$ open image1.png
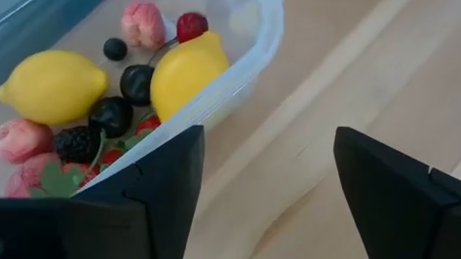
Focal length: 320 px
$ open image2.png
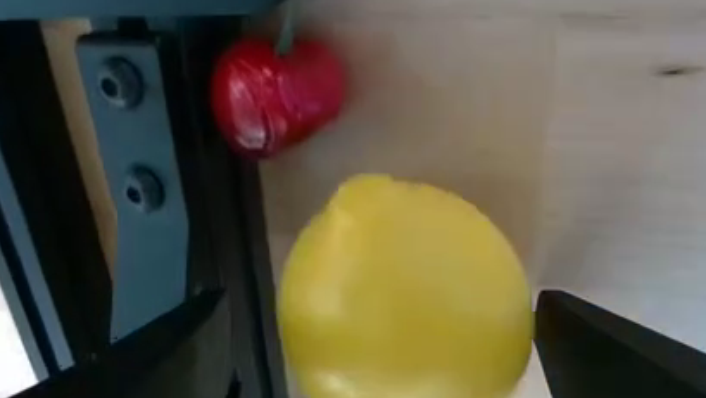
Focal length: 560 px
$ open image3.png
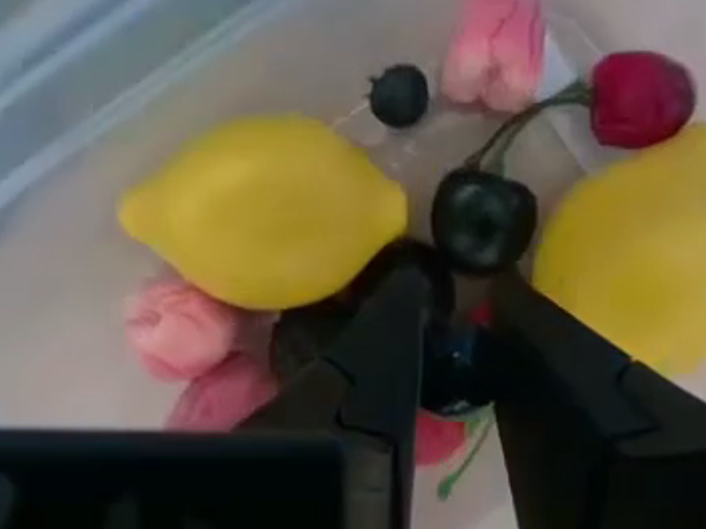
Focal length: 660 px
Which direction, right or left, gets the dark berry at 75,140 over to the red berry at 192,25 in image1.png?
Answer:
right
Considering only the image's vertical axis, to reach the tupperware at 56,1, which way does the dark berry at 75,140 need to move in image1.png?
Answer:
up
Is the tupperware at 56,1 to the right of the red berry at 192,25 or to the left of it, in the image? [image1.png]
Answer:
left
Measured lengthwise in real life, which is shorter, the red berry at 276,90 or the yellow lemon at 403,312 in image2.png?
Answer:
the red berry
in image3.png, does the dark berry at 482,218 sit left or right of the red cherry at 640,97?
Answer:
left
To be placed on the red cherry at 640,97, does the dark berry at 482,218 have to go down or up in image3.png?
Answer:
up
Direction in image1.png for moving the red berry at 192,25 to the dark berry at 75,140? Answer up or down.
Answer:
down
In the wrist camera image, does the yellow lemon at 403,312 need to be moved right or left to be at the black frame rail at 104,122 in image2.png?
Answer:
left
